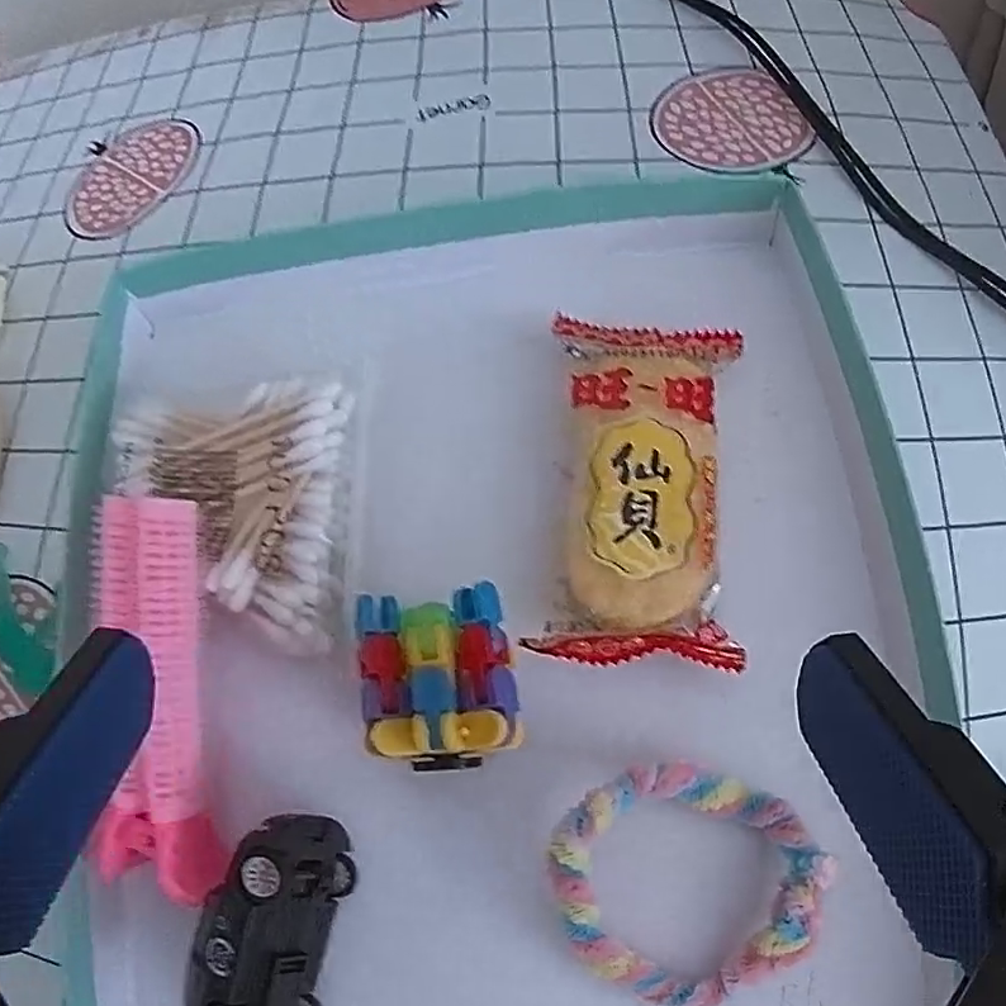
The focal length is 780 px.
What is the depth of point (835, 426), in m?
0.214
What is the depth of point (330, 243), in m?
0.244
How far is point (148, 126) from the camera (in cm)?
33.0
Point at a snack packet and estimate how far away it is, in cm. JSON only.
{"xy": [641, 390], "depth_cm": 20.2}
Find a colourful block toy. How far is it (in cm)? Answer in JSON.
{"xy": [437, 665], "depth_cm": 16.4}
